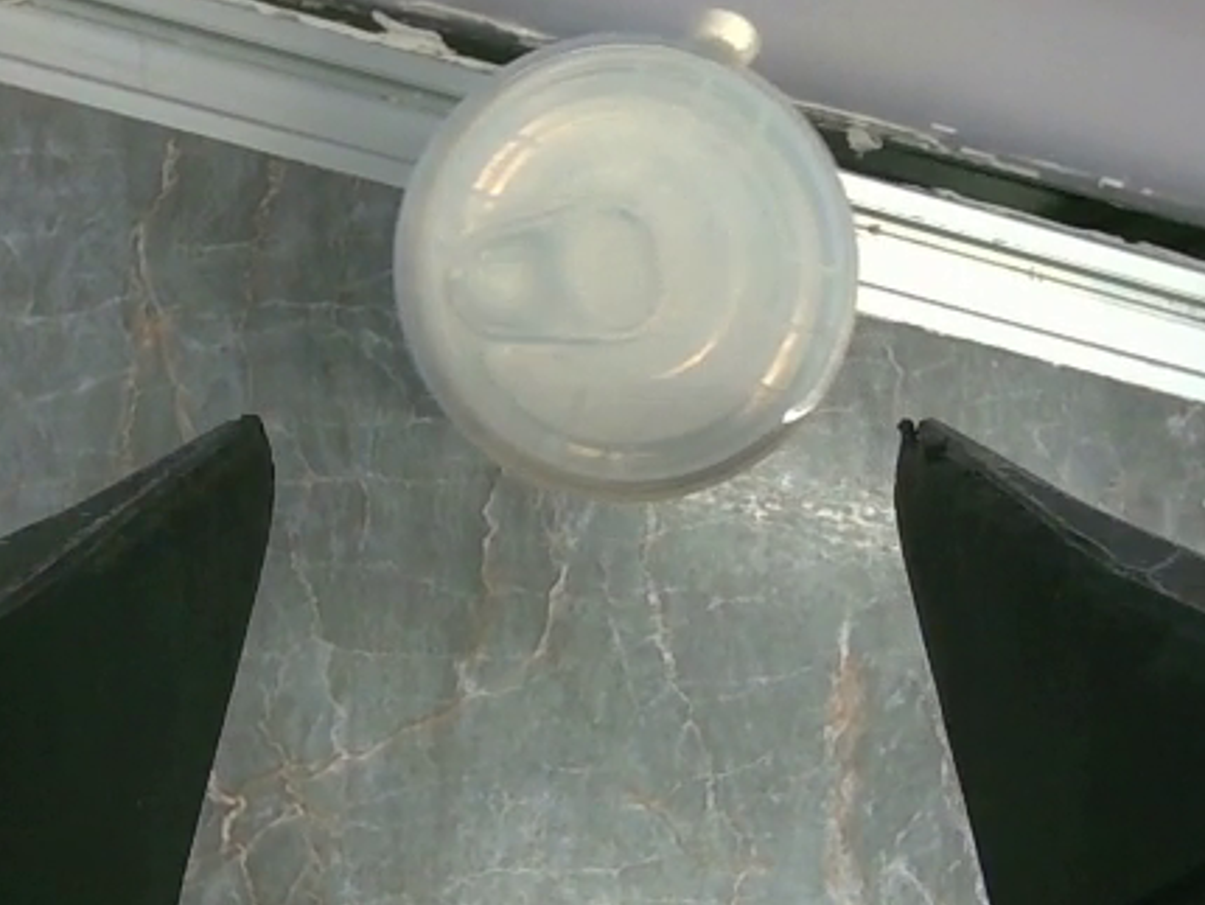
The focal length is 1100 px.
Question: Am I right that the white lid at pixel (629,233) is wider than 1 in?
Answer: yep

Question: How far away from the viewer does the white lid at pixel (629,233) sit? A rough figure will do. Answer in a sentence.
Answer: The white lid at pixel (629,233) appears at a camera distance of 6 in.

